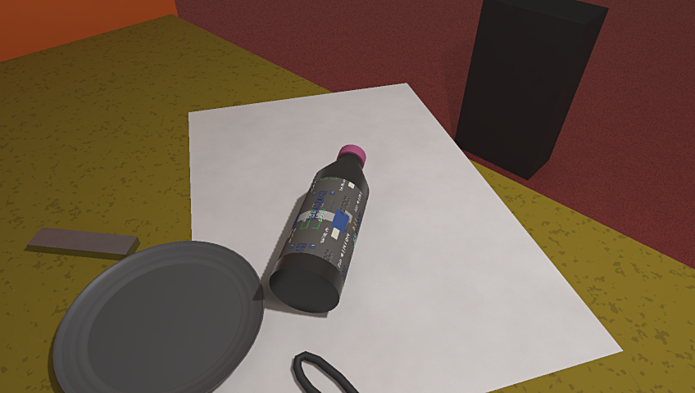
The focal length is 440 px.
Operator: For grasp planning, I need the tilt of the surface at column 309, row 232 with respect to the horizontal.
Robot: about 10 degrees
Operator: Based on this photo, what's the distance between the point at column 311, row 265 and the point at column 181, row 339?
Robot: about 4.7 inches
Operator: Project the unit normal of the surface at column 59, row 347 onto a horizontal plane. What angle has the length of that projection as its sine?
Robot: about 33 degrees
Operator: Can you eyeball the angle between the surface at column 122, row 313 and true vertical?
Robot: about 90 degrees
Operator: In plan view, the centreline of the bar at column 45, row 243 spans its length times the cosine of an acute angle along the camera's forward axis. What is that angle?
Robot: about 83 degrees
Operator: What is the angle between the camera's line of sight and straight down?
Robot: about 48 degrees
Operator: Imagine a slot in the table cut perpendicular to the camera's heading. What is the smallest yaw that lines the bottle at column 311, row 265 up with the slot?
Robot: about 77 degrees
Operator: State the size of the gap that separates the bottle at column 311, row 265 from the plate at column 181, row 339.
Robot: about 0.4 inches
